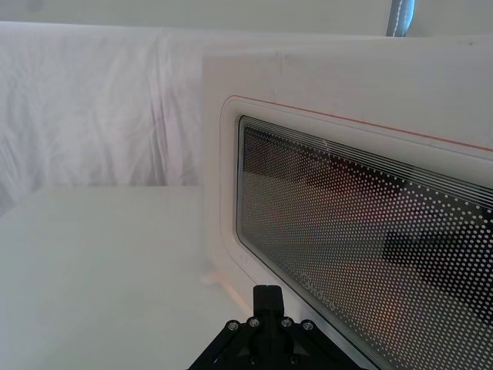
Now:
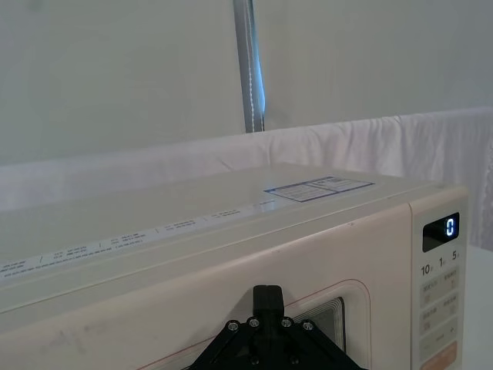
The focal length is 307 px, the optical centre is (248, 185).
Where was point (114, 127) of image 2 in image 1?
[275, 23]
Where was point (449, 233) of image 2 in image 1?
out of view
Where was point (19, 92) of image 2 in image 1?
out of view
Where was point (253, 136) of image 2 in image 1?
[398, 39]
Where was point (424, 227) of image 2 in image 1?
out of view
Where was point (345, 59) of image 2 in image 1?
out of view
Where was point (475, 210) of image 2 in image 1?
out of view
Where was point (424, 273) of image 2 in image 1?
out of view
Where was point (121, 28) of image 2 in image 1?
out of view
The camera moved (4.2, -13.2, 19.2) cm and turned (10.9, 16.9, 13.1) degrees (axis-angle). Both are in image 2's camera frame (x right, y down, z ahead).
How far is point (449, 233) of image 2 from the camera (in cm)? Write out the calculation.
In image 1: out of view, so can't triangulate
Estimated depth: about 26.7 cm
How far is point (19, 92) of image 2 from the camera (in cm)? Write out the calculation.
In image 1: out of view, so can't triangulate
Estimated depth: about 62.4 cm
